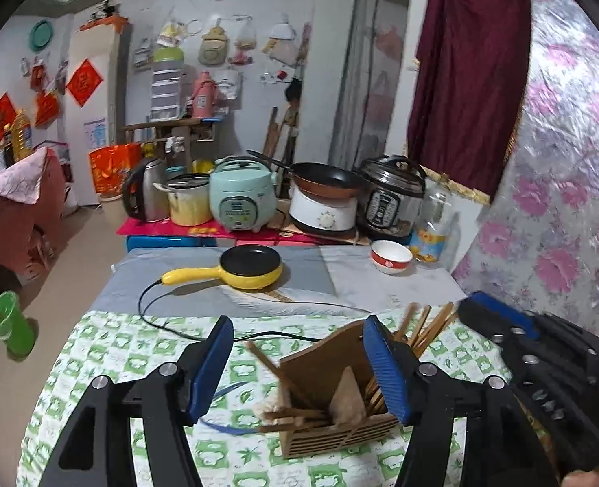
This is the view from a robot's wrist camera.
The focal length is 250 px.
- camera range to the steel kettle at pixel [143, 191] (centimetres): 72.0
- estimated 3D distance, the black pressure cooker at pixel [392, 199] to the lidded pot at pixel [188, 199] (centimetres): 64.6
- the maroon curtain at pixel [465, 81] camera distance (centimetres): 57.2
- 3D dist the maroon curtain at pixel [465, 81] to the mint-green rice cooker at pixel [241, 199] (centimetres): 84.8
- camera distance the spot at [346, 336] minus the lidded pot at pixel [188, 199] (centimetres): -52.3
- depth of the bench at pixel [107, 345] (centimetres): 32.4
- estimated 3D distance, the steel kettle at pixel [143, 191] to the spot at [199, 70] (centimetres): 158.7
